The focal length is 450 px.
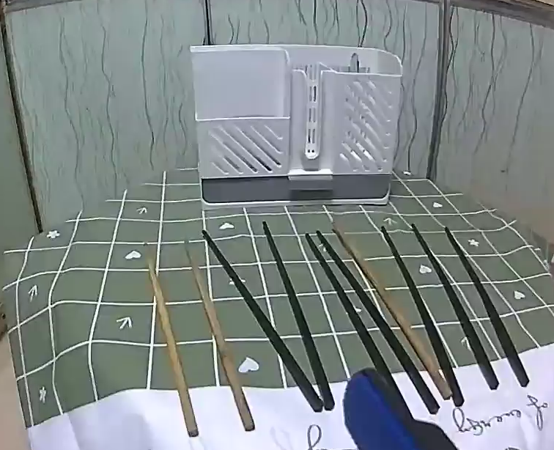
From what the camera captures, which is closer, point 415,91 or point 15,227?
point 415,91

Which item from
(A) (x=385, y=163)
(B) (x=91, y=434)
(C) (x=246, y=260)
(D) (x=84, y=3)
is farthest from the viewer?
(D) (x=84, y=3)

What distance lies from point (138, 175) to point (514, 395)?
0.85 m

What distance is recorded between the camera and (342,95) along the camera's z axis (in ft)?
1.62

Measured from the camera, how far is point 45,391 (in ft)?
1.07

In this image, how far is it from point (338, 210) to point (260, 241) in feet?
0.41

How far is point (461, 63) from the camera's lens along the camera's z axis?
30.82 inches

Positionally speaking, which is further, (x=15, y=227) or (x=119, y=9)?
(x=15, y=227)

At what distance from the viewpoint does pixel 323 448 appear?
0.26 metres

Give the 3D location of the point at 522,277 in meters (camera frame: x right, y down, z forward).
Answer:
(0.280, 0.051, 0.449)

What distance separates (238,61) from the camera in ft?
1.55

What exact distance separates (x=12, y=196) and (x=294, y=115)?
29.23 inches

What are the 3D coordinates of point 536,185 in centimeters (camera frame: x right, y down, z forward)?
(58.6, -9.2, 88.2)

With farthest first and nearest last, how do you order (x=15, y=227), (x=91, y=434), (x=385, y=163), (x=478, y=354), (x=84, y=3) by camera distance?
(x=15, y=227)
(x=84, y=3)
(x=385, y=163)
(x=478, y=354)
(x=91, y=434)

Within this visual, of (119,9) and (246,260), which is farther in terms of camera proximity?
(119,9)

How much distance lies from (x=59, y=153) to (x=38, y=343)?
0.70 metres

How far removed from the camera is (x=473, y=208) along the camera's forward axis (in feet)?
1.93

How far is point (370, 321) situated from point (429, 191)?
318mm

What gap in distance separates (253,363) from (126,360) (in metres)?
0.10

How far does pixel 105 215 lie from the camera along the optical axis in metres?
0.50

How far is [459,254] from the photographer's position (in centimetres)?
47.8

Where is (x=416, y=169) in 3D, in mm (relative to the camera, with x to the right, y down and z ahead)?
(294, -114, 903)

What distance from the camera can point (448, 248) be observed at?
1.605 ft
